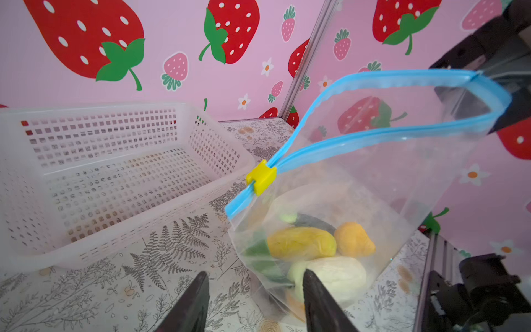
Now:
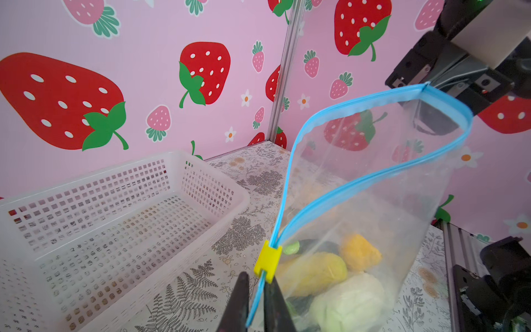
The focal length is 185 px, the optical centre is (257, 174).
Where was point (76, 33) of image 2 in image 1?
out of view
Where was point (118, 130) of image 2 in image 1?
[134, 68]
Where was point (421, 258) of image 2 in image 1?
[403, 258]
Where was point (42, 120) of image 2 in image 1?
[59, 38]
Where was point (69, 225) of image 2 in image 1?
[77, 151]
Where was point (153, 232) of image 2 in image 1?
[156, 176]
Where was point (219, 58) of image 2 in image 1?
[248, 15]
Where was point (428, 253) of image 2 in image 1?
[410, 255]
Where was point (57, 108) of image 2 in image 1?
[76, 28]
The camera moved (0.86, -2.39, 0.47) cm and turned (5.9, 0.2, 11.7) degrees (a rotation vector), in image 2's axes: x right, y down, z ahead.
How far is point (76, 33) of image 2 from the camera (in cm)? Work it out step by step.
Same point in image 1: out of view, so can't triangulate
Depth ≈ 34.4 cm
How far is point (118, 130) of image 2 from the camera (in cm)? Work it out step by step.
Same point in image 1: (134, 68)
Lens distortion: small, but non-square pixels can throw off triangulation
Depth ≈ 45.9 cm
